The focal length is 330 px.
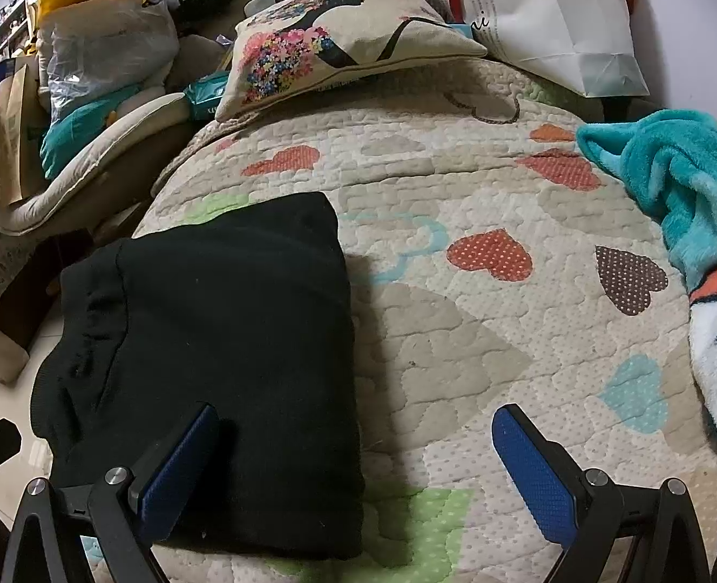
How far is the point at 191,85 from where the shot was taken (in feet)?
1.568

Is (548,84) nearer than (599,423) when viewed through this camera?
No

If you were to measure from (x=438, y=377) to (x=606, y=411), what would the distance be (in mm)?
103

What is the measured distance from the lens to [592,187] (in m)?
0.272

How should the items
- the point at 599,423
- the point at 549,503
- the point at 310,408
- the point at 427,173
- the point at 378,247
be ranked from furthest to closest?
the point at 427,173 > the point at 378,247 > the point at 599,423 > the point at 310,408 > the point at 549,503

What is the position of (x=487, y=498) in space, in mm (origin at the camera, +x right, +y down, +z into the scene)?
(58, 91, 119)

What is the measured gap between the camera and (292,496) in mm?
91

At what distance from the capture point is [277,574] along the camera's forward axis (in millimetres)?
99

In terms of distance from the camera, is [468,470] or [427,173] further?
[427,173]

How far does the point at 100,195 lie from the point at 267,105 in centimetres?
34.8

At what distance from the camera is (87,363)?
133 millimetres

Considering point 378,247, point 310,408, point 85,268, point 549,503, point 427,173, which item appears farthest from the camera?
point 427,173

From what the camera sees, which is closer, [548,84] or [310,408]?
[310,408]

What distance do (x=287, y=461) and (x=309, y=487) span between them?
0.037 ft

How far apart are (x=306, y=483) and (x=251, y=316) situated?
7.5 centimetres

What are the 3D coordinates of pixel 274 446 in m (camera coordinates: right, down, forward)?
(-0.029, 0.052, 0.102)

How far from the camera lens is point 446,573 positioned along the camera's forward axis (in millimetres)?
96

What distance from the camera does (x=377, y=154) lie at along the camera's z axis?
1.145 ft

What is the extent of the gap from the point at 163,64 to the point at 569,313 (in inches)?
35.61

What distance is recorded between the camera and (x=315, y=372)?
0.123m

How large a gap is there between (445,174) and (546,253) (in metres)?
0.133

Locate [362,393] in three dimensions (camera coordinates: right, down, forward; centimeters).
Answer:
(0.2, 5.3, 16.9)

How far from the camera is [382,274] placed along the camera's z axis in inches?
9.04
